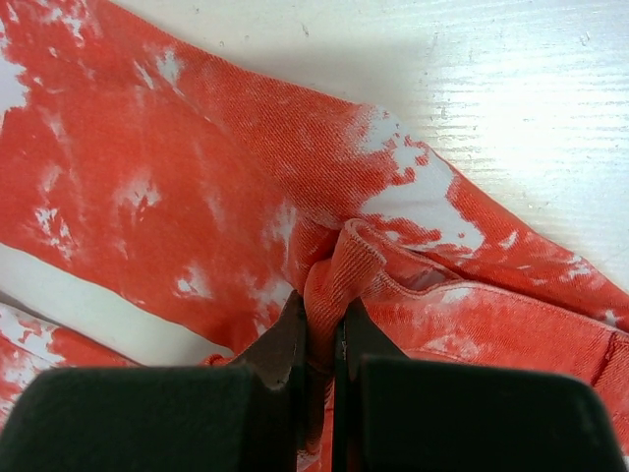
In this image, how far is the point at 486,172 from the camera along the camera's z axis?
0.629ft

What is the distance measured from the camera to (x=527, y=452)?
2.9 centimetres

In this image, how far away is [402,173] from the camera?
0.174 meters

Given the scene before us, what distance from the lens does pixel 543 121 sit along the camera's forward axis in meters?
0.179

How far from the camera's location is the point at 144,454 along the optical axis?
1.14 inches

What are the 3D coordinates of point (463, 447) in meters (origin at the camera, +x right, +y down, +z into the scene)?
(0.011, 0.016, 0.030)

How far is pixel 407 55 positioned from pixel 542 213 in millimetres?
104

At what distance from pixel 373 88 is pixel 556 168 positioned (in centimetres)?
9.7

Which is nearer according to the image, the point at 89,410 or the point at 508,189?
the point at 89,410

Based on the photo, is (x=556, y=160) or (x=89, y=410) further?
(x=556, y=160)

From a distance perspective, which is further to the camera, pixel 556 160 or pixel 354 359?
pixel 556 160

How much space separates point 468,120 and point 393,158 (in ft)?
0.149

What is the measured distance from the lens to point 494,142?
0.186 meters

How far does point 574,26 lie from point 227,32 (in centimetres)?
15.9

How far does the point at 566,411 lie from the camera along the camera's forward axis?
30mm

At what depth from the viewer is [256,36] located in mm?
188

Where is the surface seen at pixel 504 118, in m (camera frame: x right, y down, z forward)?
(0.088, -0.058, 0.182)
